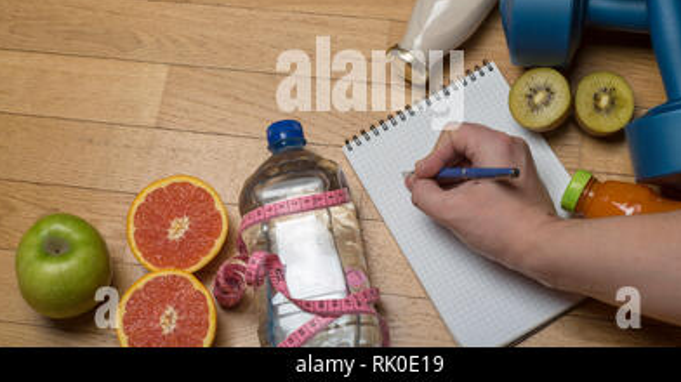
Operator: Range to the orange juice bottle at (612, 198)?
Robot: 35.4 in
Operator: How far off is the clear water bottle at (306, 242) from the spiral notebook at (435, 247)?
Robot: 4.4 in
Operator: The pink measuring tape at (277, 273) from the orange juice bottle at (612, 198), distance?
Robot: 11.2 in
